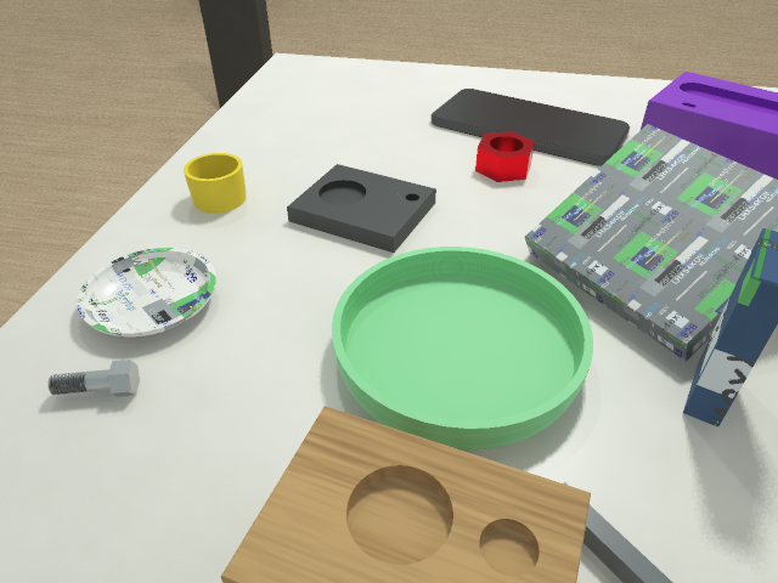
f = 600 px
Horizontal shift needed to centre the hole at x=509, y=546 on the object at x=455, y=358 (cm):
12.7 cm
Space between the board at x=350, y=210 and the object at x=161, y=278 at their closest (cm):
6.9 cm
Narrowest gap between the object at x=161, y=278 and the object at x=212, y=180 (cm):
5.5 cm
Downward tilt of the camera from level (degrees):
41 deg
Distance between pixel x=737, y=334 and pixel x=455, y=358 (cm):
12.5 cm
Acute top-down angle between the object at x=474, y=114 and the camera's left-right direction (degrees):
30 deg
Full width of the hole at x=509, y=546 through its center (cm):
1.9 cm
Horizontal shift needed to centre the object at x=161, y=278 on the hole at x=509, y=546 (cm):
24.0 cm
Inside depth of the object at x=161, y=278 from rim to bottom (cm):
0.9 cm
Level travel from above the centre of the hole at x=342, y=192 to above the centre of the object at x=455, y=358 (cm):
15.4 cm
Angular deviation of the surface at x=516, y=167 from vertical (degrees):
0 deg
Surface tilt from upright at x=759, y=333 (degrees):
0 deg
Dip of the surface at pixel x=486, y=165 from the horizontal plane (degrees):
90 deg
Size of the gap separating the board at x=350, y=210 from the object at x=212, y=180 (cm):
4.1 cm
